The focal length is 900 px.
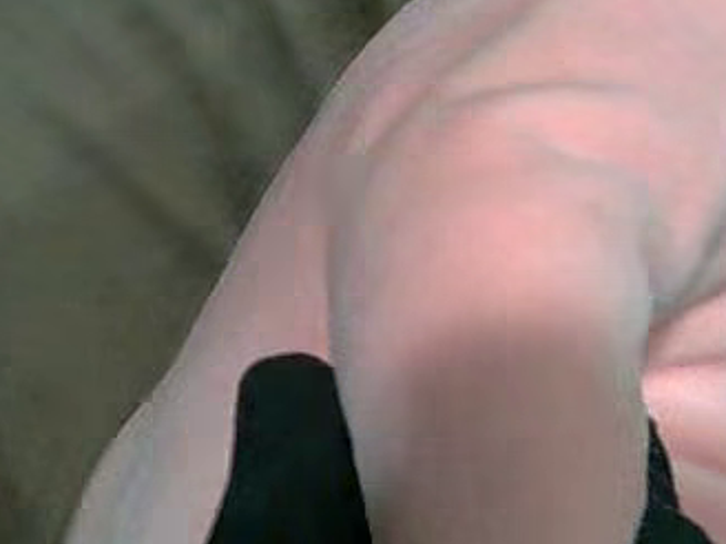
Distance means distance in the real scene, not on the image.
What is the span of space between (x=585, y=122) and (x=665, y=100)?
1.8 centimetres

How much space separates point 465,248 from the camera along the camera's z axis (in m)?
0.068

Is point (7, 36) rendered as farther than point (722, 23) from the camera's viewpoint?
Yes

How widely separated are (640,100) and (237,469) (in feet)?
0.192

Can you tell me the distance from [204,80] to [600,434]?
321 mm

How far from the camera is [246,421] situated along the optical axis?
7.0cm

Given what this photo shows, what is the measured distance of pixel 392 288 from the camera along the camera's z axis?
7.0 cm

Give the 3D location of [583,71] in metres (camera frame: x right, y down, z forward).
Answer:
(0.023, -0.021, 0.096)

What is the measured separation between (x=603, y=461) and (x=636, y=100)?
0.158 ft

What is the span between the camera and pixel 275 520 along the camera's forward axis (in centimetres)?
6.2

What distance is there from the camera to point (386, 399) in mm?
66

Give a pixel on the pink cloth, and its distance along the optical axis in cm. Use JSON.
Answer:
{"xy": [543, 242], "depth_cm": 6.7}

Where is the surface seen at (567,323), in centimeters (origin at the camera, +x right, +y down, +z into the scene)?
(1.4, 0.4, 6.3)

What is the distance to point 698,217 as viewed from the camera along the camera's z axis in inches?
3.74

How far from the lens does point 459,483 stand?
6.0cm

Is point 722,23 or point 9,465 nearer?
point 722,23

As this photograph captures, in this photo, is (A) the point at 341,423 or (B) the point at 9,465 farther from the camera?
(B) the point at 9,465

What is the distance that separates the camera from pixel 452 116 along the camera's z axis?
0.285ft
